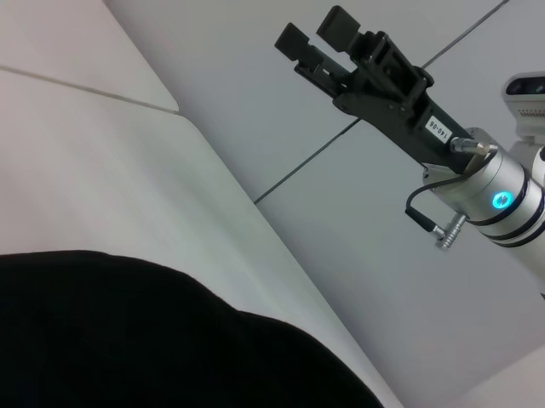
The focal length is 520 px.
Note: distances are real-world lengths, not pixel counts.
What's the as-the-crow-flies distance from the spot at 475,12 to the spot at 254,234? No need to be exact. 401 mm
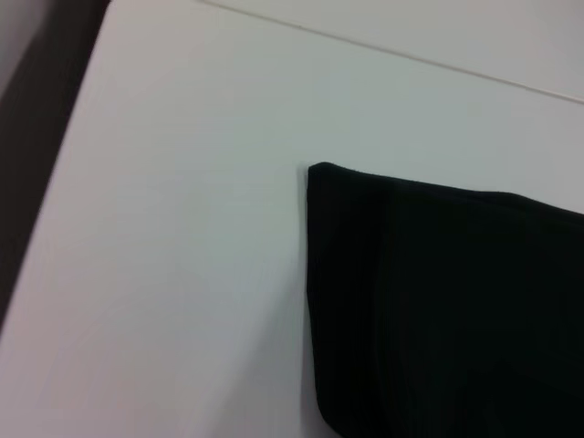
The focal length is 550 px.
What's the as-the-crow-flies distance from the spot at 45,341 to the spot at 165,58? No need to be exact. 177 mm
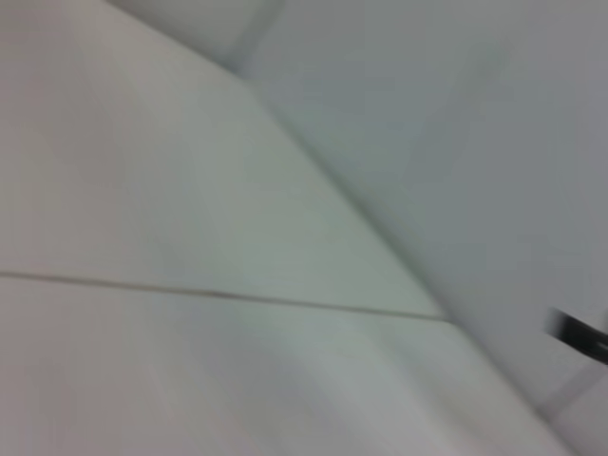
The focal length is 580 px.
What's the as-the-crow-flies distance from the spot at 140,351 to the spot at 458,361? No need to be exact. 458 mm
